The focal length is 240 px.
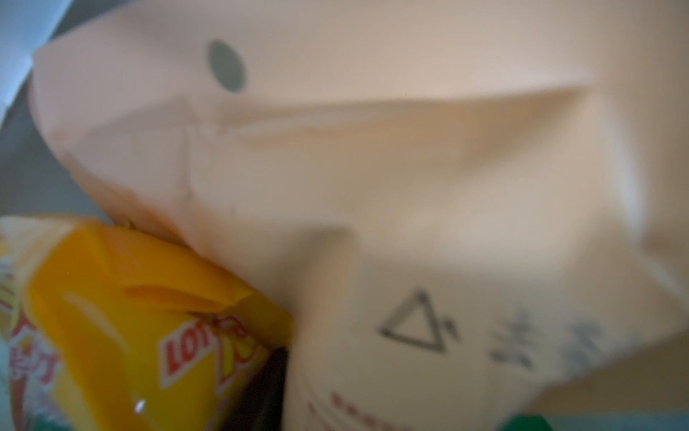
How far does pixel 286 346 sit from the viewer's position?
0.296 feet

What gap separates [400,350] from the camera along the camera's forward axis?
74 mm
